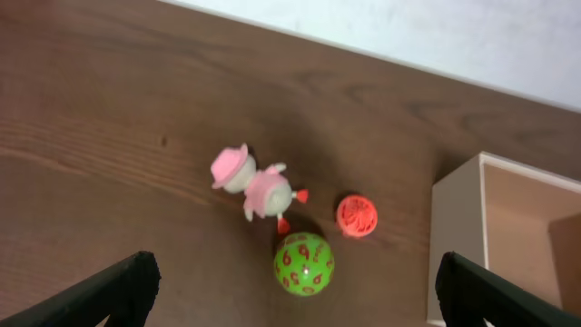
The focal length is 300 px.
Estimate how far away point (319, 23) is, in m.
0.522
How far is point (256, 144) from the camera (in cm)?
43.0
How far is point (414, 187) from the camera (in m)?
0.435
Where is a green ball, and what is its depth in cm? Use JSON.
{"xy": [304, 264], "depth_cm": 29.7}
